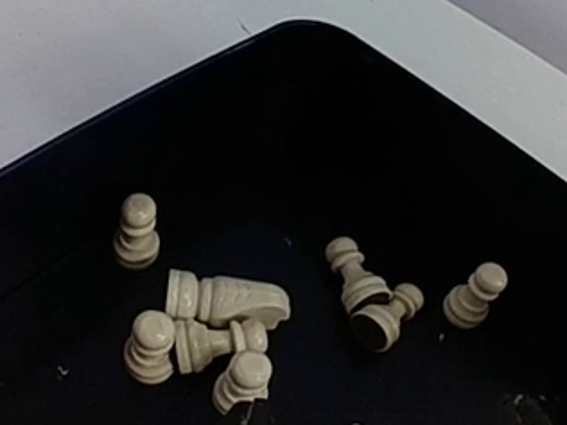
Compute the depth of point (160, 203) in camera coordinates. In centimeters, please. 20.7 centimeters
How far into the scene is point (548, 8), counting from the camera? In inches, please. 13.9 inches
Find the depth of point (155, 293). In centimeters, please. 19.6 centimeters
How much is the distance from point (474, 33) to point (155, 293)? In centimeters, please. 25.6 centimeters
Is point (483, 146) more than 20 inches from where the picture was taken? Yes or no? no
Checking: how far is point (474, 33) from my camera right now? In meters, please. 0.347 meters
